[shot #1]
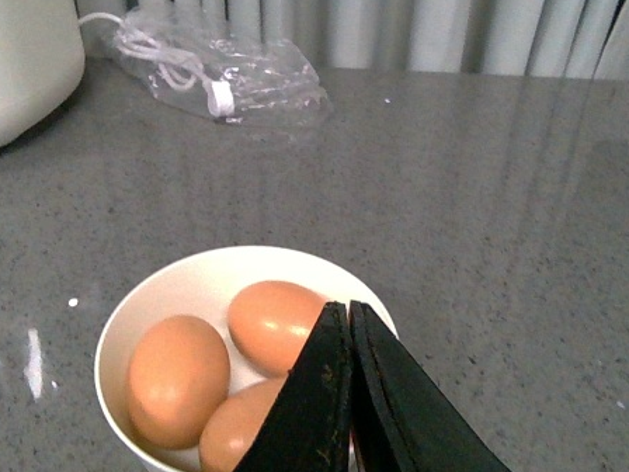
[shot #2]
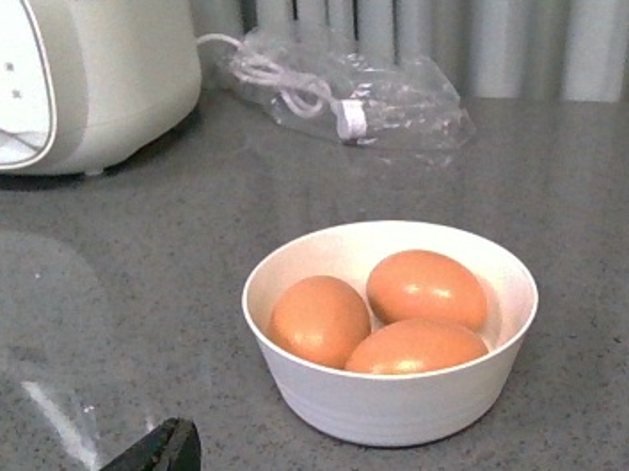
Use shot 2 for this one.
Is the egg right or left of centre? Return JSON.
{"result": "right"}
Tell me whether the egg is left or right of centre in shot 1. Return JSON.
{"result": "left"}
